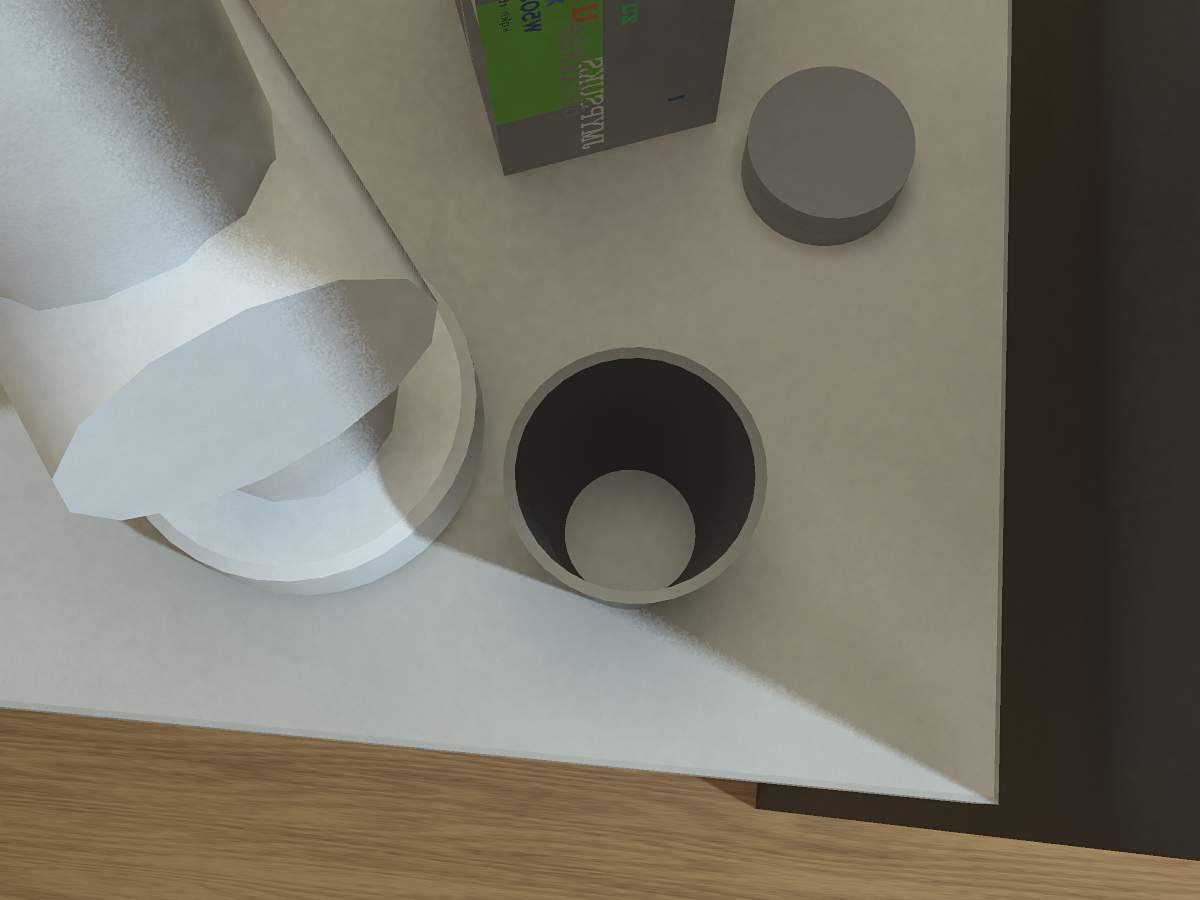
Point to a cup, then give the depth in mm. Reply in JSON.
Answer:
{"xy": [635, 476], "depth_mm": 412}

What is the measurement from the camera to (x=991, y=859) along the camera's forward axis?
1.22 m

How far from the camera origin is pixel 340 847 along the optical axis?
1.23 metres

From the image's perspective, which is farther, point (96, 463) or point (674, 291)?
point (674, 291)

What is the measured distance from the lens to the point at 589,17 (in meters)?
0.37

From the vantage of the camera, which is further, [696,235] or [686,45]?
[696,235]

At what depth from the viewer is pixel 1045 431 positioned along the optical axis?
0.45 m

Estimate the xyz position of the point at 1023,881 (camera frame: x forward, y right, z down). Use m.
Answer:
(1.216, 0.396, 0.403)

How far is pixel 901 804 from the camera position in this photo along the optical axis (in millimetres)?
623

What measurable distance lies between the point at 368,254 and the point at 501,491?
7.00 inches

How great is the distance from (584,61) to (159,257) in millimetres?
199

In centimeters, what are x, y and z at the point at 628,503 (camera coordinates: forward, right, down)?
(41.0, 0.9, 1.7)

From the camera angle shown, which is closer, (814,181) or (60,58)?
(60,58)

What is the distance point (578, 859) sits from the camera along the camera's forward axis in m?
1.22

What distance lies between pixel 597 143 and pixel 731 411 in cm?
14.3

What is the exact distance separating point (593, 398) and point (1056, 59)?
0.811ft

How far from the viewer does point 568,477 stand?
1.285ft

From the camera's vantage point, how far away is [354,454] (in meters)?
0.36
